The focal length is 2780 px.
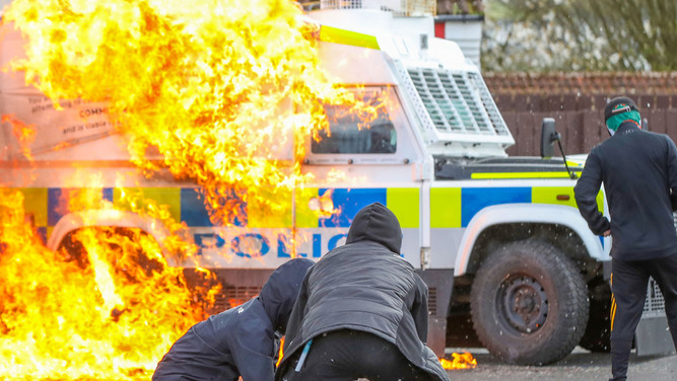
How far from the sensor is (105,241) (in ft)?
67.0

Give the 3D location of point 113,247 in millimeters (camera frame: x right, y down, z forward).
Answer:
(-1661, 423, 20430)

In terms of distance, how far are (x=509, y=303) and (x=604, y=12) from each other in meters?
34.7

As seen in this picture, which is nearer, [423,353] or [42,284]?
[423,353]

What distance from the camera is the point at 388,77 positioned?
20.4 meters

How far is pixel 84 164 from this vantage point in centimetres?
2067

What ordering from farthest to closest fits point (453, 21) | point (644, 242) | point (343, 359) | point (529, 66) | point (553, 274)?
point (529, 66)
point (453, 21)
point (553, 274)
point (644, 242)
point (343, 359)

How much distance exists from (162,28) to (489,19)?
44.1 meters

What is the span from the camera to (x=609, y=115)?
1663 centimetres

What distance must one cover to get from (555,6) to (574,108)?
67.0ft

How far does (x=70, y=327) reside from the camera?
19660mm

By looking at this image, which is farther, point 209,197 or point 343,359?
point 209,197

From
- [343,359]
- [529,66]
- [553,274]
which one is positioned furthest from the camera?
[529,66]

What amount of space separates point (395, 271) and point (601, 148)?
596 centimetres

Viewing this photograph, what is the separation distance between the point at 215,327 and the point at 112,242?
31.3 ft

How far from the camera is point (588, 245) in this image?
20.2 m

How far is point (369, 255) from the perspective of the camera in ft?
34.5

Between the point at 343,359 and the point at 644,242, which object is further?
the point at 644,242

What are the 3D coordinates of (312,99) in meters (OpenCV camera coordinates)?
(-0.19, -0.67, 20.38)

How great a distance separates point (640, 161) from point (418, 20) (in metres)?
6.70

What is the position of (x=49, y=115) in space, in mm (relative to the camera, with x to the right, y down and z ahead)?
(-2178, -569, 20845)

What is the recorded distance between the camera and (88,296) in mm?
20005

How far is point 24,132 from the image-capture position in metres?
21.0
